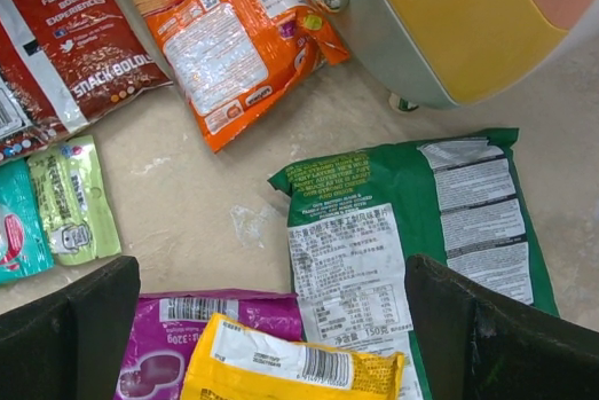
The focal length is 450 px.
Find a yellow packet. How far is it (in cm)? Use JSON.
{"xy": [250, 381], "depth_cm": 24.6}
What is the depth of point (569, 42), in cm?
19.0
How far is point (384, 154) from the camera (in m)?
0.309
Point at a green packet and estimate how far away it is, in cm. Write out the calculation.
Pixel: (77, 216)
Endpoints: (58, 144), (88, 261)
Size in the image = sqrt((88 - 58)**2 + (261 - 144)**2) = 121 px
Real size ~ 8.7 cm
Depth = focal length * real size / size in the image = 450 * 8.7 / 121 = 32.4 cm
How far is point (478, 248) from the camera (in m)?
0.314
